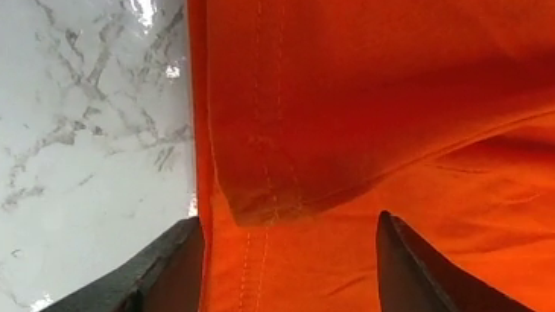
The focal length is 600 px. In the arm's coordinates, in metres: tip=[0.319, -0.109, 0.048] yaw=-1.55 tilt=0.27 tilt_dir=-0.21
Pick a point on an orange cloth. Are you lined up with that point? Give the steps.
Orange cloth: pixel (482, 5)
Where the gripper would land: (284, 206)
Gap right in the picture ≈ 0.053 m
Gap up in the picture ≈ 0.044 m
Picture right, in the arm's axes = (cos(yaw), sin(yaw)) = (cos(-1.55), sin(-1.55)) = (0.021, -1.000)
Picture up, in the arm's axes = (-sin(yaw), cos(yaw)) = (1.000, 0.021)
Move = gap right × picture right + gap up × picture up = 0.053 × (0.021, -1.000) + 0.044 × (1.000, 0.021) = (0.045, -0.052) m
Goal = tip + move = (0.319, -0.109) + (0.045, -0.052) = (0.364, -0.161) m
Distance to move = √(0.045² + (-0.052)²) = 0.069 m
Lined up (within 0.02 m)? 0.069 ≥ 0.02, so no
